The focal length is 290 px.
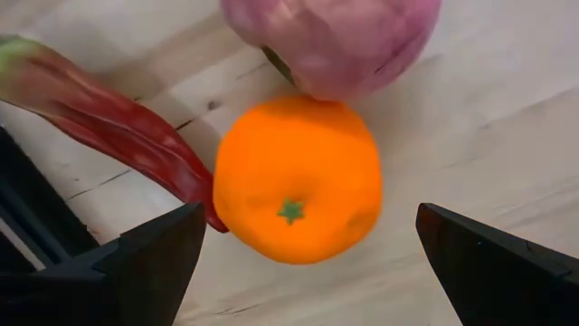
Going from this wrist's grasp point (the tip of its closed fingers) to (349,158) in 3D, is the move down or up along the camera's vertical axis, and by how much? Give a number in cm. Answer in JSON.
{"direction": "up", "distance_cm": 2.2}

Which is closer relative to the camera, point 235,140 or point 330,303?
point 235,140

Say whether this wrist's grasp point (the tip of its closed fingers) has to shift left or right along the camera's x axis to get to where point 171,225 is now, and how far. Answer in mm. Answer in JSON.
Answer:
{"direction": "left", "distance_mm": 43}

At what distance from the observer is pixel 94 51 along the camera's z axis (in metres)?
0.150

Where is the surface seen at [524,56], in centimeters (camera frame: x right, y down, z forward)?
(11.3, -5.3, 14.1)

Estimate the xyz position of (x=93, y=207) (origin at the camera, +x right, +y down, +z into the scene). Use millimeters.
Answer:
(-125, 27, 183)

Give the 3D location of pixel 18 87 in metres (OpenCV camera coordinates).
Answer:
(-0.112, -0.032, 0.119)

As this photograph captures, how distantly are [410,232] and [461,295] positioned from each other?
0.316 feet

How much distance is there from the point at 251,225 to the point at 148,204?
0.083 meters

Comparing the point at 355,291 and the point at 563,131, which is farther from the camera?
the point at 355,291

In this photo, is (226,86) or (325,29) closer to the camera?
(325,29)

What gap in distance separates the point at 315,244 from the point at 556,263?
84mm

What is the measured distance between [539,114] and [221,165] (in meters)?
0.164

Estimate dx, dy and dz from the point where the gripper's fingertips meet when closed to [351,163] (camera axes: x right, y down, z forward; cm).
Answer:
(1.5, -2.0, 1.3)

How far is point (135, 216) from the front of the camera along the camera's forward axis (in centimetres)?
18.4

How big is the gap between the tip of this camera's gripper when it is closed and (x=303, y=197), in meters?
0.020

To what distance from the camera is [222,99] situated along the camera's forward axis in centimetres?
15.6

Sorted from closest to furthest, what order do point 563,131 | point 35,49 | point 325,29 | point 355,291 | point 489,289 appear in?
point 489,289, point 325,29, point 35,49, point 563,131, point 355,291

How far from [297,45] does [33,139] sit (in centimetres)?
16.7

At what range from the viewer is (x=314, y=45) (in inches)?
4.11

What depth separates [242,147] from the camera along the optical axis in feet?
0.436

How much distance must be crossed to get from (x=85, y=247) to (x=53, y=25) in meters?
0.128

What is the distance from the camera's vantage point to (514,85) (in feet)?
0.477

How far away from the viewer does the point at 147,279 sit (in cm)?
6.9

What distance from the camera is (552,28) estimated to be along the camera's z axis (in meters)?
0.136

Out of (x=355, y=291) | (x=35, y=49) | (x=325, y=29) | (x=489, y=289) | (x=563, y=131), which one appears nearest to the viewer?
(x=489, y=289)

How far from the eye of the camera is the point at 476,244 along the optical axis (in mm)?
78
